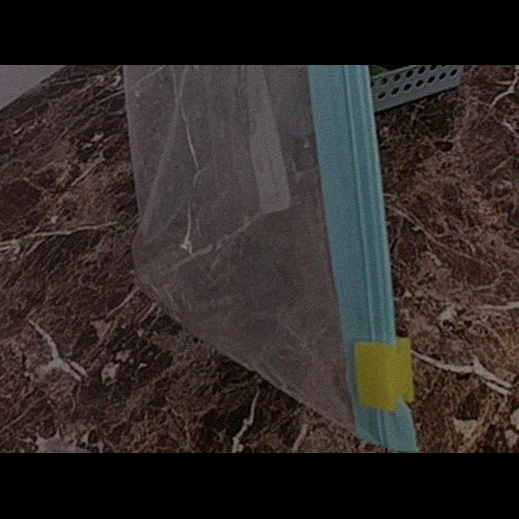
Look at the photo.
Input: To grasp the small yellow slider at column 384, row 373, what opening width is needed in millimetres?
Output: 11 millimeters
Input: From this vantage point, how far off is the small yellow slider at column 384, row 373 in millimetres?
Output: 98 millimeters
